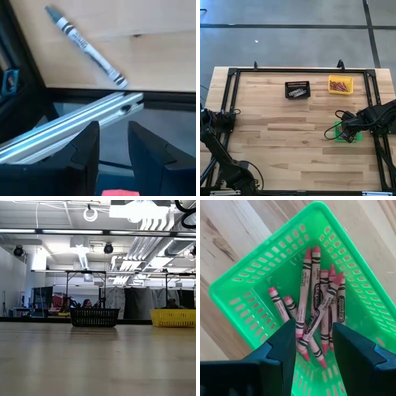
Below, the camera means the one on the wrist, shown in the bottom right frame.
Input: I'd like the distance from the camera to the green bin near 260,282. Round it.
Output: 19 cm
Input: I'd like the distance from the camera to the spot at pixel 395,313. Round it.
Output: 13 cm
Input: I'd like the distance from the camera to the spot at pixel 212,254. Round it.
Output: 19 cm
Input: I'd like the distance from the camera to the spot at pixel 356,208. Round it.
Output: 18 cm
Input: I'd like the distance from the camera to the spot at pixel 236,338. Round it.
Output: 21 cm
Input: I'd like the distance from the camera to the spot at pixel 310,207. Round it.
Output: 13 cm
